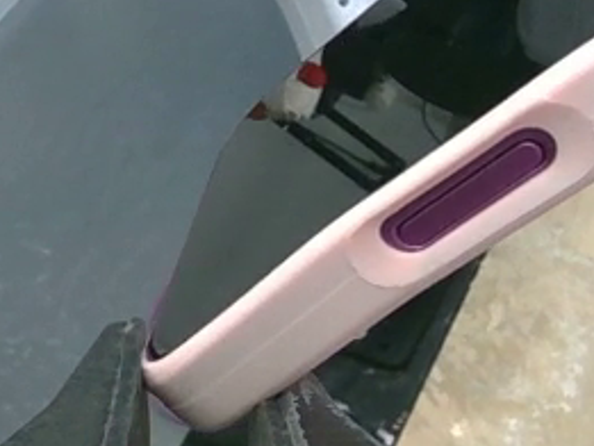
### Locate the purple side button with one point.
column 469, row 190

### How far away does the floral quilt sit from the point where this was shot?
floral quilt not visible

